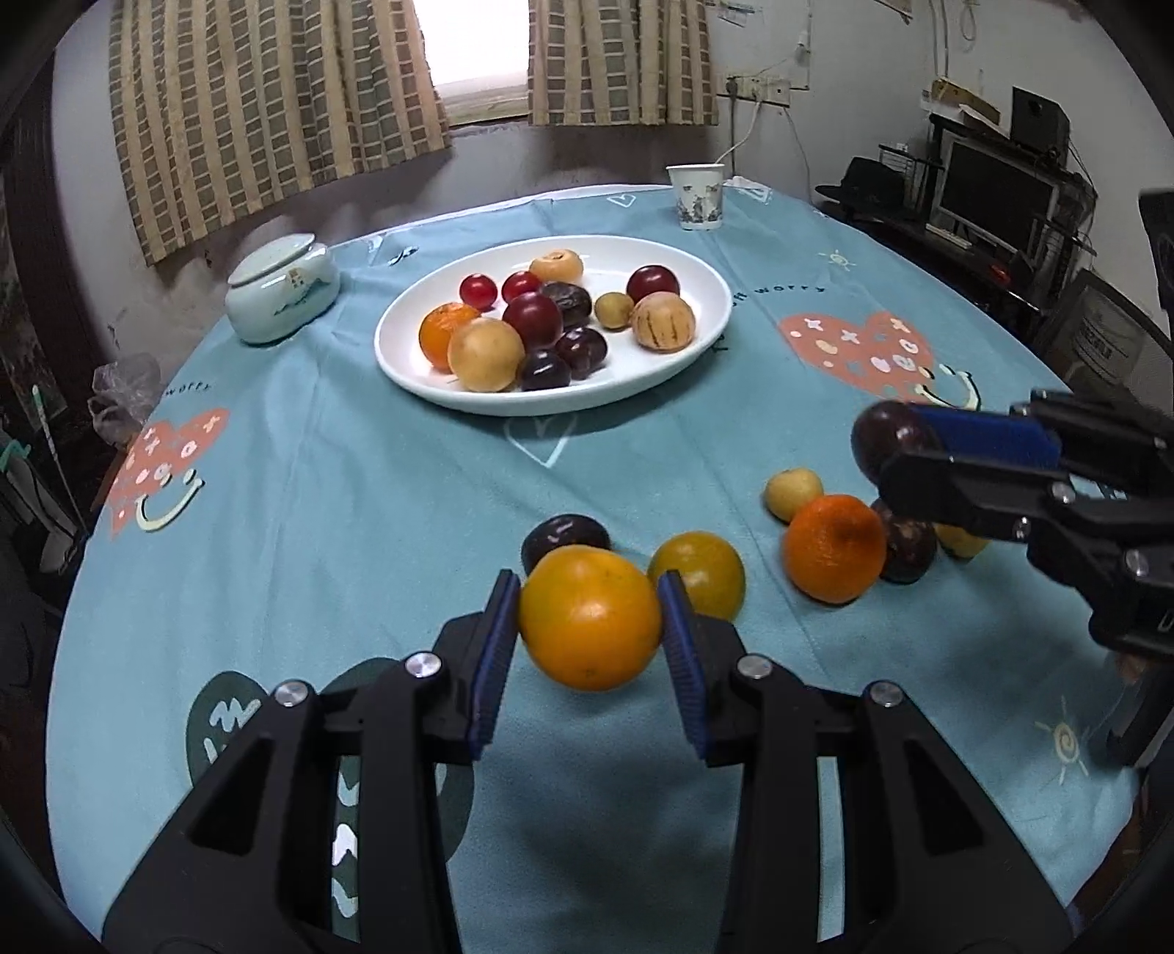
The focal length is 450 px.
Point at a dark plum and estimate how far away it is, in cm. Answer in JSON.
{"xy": [562, 533], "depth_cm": 17.3}
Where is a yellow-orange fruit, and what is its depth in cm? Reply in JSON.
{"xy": [589, 621], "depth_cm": 10.1}
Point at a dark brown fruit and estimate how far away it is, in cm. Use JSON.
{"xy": [907, 551], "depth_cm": 16.0}
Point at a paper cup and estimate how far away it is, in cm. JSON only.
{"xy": [695, 197], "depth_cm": 45.6}
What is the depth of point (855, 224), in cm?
101.7
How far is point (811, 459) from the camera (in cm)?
22.1
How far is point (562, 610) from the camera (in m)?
0.103
